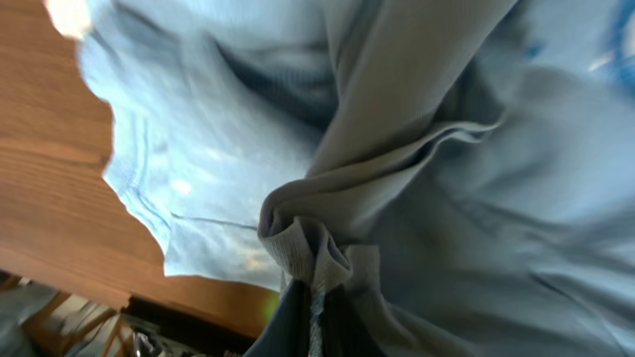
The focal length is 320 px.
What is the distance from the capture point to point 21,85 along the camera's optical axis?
19.1 cm

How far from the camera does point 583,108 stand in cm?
11.1

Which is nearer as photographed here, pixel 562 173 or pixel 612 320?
pixel 562 173

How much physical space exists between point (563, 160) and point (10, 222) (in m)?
0.463

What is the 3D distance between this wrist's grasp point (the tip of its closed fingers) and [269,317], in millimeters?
213

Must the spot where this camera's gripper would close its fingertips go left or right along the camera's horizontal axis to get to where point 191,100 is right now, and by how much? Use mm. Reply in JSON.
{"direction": "left", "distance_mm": 57}

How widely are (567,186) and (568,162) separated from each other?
0.037 ft

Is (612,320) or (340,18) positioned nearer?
(340,18)

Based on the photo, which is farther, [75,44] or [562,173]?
[75,44]

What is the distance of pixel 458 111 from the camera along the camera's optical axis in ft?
0.404

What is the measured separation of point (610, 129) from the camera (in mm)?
112

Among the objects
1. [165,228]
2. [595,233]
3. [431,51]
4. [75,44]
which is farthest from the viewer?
[165,228]

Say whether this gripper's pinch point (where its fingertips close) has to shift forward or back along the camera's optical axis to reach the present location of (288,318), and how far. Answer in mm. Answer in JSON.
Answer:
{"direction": "back", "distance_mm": 28}

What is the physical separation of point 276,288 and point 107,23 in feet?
0.639

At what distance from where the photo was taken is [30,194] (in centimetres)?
27.6

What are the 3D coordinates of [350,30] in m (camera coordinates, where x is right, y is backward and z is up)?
(0.011, -0.114, 0.053)

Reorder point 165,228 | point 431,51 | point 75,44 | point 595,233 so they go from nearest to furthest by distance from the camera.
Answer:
point 431,51, point 595,233, point 75,44, point 165,228

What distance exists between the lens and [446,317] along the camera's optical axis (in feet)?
0.581

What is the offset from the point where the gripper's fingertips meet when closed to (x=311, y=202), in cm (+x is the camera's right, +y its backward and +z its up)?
(-0.2, -2.4, 2.5)

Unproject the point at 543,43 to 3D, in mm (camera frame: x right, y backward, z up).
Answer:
(72, -102, 44)

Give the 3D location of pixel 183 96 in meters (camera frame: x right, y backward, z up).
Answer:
(-0.062, -0.146, 0.038)

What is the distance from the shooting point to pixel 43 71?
0.586 ft

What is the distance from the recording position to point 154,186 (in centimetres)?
20.6

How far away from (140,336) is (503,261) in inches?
14.54

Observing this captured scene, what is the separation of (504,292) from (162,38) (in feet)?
0.680

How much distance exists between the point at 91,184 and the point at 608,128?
0.299 metres

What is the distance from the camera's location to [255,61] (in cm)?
13.6
